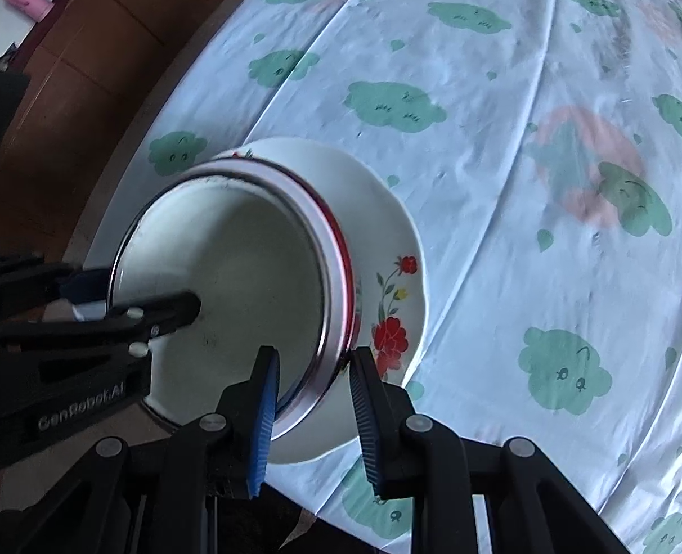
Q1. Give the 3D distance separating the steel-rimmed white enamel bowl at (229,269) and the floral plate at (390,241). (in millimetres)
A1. Best guess: 79 mm.

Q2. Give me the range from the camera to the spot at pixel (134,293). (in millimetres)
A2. I'd say 146 mm.

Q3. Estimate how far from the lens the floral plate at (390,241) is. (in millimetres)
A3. About 160 mm from the camera.

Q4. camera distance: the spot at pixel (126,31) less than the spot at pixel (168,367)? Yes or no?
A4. no

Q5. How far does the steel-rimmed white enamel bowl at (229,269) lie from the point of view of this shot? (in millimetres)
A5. Around 164 mm.

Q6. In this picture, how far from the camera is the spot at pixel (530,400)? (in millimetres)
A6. It's roughly 166 mm from the lens.

